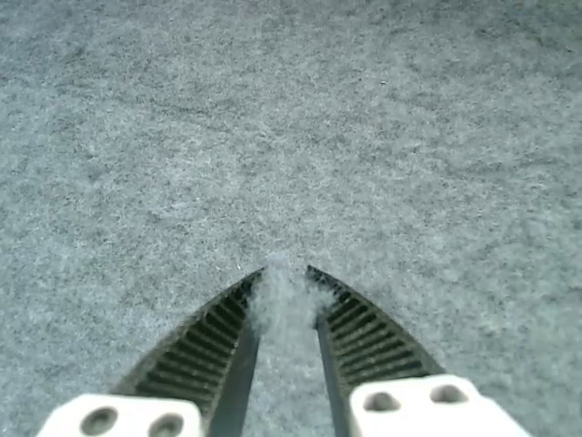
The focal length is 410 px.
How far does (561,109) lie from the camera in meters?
0.20

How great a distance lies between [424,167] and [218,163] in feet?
0.32

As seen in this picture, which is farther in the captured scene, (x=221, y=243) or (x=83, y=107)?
(x=83, y=107)

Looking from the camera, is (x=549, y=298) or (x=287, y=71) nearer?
(x=549, y=298)

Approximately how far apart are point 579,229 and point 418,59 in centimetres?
11.3

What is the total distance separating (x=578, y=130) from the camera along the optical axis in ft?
0.64

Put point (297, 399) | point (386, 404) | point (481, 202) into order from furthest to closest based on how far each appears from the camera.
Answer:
point (481, 202) → point (297, 399) → point (386, 404)

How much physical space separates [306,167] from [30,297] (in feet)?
0.45

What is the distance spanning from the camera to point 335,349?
9.7 cm

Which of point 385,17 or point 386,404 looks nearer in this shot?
point 386,404

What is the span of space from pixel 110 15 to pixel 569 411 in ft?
0.99

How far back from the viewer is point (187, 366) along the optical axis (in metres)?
0.09

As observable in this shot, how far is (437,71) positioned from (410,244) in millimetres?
98

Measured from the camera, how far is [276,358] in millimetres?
163

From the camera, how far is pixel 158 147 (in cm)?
20.8

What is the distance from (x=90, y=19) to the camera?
0.25m

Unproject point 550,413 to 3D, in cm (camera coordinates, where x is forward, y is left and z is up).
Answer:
(14.8, -9.4, -7.1)

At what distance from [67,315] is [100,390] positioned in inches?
1.41

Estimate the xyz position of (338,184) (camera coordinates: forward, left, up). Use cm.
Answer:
(19.2, -2.2, 1.5)

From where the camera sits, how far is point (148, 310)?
0.17 m

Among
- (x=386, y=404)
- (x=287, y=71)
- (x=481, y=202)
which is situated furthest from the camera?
(x=287, y=71)

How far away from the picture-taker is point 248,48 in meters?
0.23

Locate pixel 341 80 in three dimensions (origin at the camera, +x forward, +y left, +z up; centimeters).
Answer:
(21.6, -2.7, 7.2)
